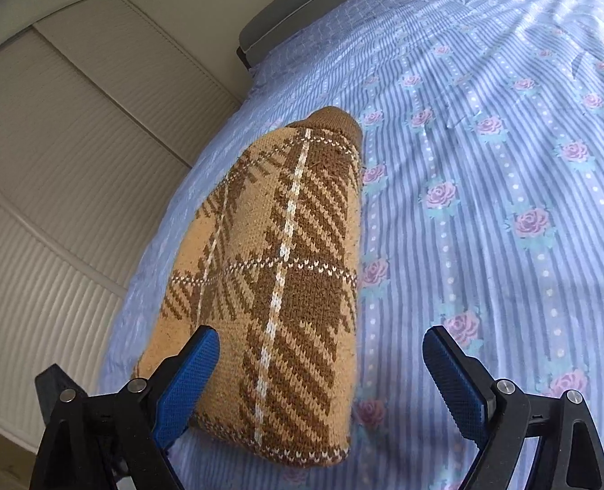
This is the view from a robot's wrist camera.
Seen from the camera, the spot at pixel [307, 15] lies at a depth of one hundred twenty-three centimetres.
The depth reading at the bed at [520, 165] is thirteen centimetres.
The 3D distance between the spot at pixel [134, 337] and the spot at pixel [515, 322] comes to sixty centimetres.
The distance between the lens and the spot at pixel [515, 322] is ten centimetres.
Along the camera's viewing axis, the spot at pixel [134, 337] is forty-eight centimetres out.
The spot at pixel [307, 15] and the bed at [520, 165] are one hundred seventy-one centimetres apart.
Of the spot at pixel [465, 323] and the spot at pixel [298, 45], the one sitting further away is the spot at pixel [298, 45].
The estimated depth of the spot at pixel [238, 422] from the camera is twelve centimetres.
